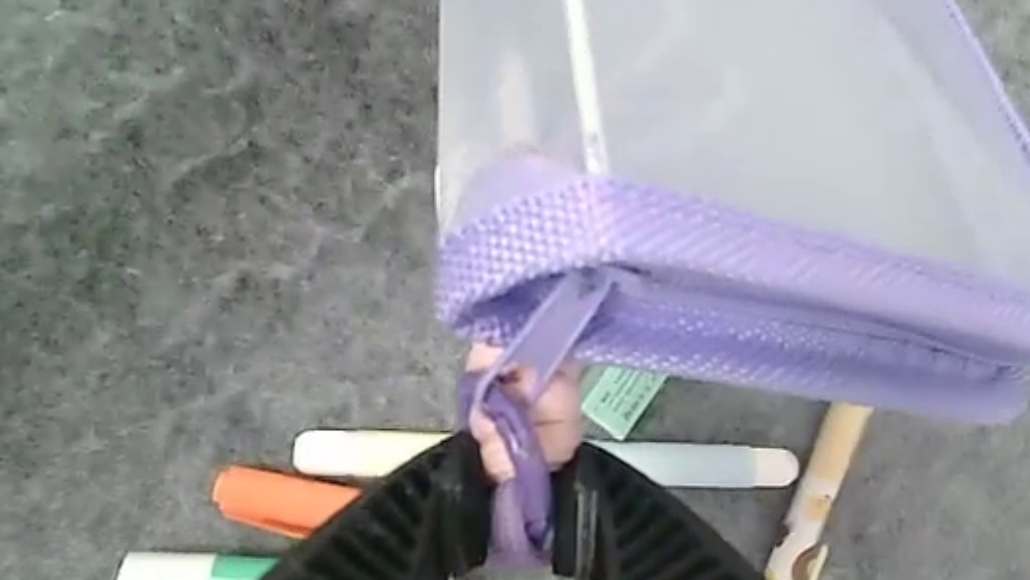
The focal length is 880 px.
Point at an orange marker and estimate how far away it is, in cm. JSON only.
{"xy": [287, 506], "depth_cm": 22.9}
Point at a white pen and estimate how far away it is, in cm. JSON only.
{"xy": [327, 453], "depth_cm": 23.4}
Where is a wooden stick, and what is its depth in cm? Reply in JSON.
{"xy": [795, 565], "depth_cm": 26.6}
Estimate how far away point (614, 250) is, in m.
0.106
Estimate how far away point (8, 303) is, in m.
0.222
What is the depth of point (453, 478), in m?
0.113
